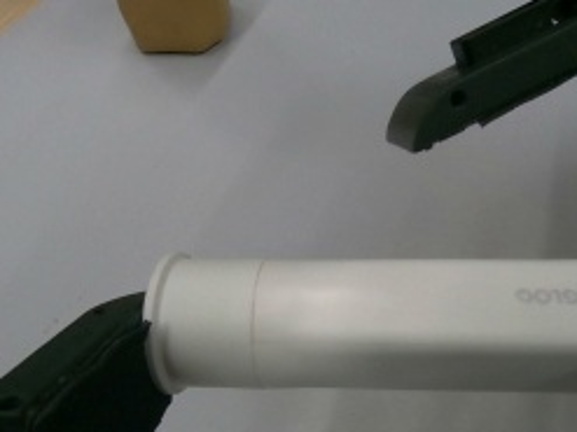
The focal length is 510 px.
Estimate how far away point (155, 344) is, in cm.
7.8
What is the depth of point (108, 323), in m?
0.077
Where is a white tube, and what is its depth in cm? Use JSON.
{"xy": [412, 323], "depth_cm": 7.6}
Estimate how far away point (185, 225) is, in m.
0.266
